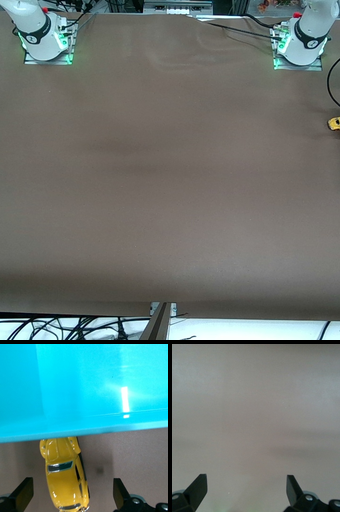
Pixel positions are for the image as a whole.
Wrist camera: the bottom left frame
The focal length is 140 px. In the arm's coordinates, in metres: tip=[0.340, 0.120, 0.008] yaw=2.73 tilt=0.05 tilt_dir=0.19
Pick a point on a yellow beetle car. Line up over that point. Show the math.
Yellow beetle car: pixel (65, 478)
Spot straight below the gripper: (73, 480)
Gap right in the image: about -0.006 m
Gap up in the image: about 0.013 m
Image right, in the arm's axes = (cos(yaw), sin(yaw)) = (cos(2.73), sin(2.73)) = (-0.916, 0.400)
Image up, in the arm's axes = (-sin(yaw), cos(yaw)) = (-0.400, -0.916)
Move = gap right * image right + gap up * image up = -0.006 * (-0.916, 0.400) + 0.013 * (-0.400, -0.916) = (0.000, -0.014) m
New position = tip + move = (0.340, 0.120) + (0.000, -0.014) = (0.340, 0.106) m
Length of the move = sqrt(0.000^2 + (-0.014)^2) = 0.014 m
Already lined up (within 0.02 m)? 0.014 < 0.02, so yes
